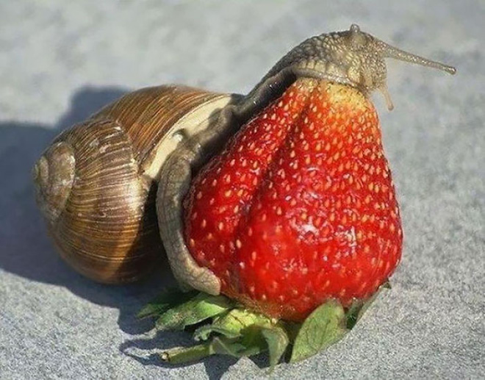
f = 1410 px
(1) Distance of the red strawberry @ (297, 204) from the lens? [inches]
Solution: The red strawberry @ (297, 204) sits about 9.6 in away.
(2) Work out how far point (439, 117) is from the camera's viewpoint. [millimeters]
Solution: The camera is 335 mm from point (439, 117).
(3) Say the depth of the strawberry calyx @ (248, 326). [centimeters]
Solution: It's about 24.9 cm away.
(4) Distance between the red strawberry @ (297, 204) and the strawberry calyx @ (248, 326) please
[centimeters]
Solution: Somewhere around 2.4 cm.
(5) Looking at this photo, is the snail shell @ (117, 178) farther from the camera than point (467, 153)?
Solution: no
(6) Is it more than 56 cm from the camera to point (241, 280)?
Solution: no
